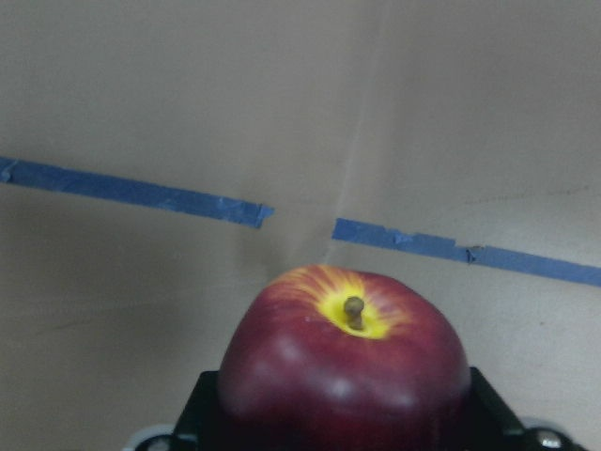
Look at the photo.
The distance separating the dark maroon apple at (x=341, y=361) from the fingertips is 1.2 in.
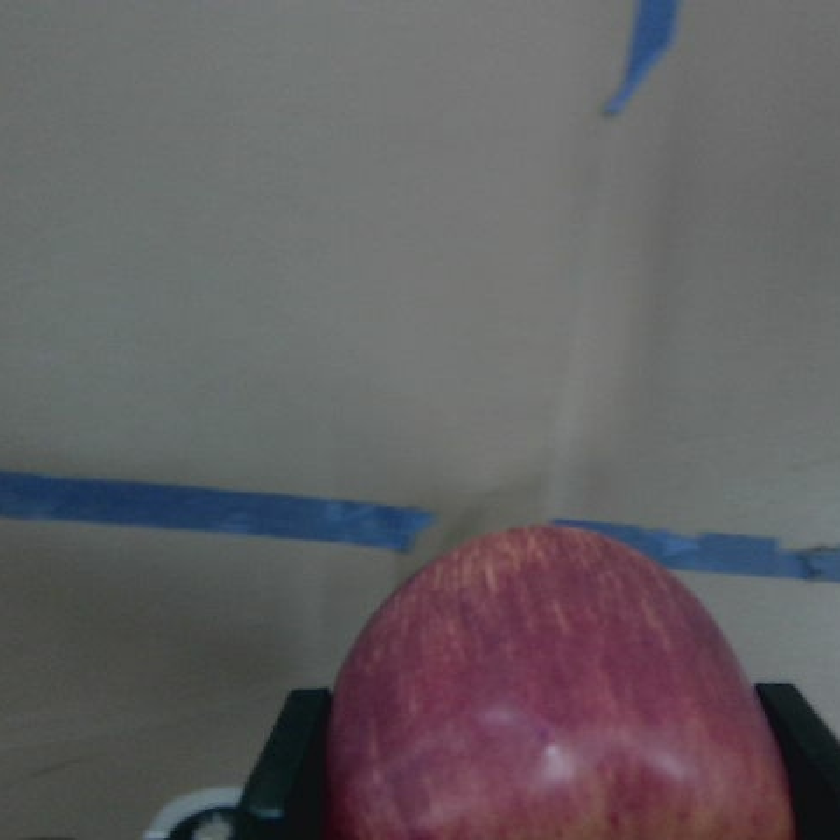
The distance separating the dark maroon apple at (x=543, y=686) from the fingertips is 1.8 in.
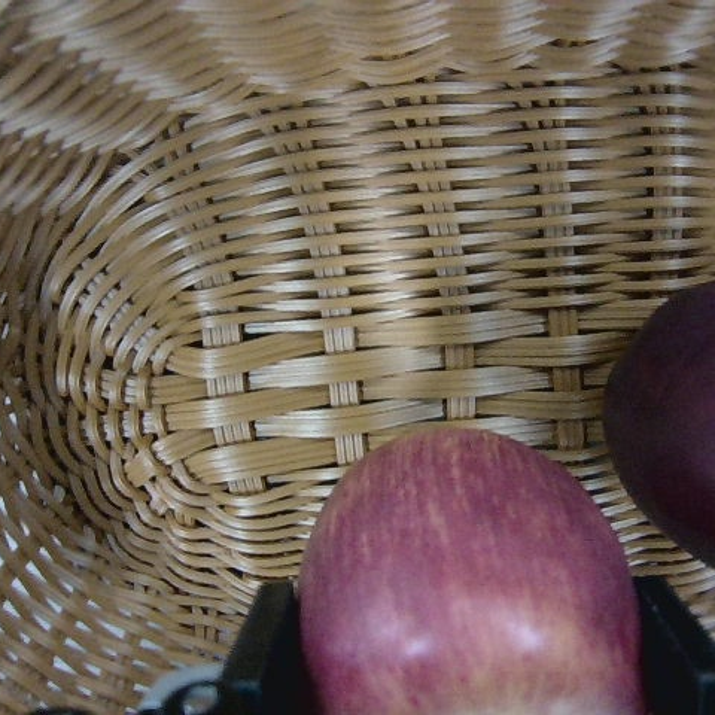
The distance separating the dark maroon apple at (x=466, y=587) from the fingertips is 2.0 in.
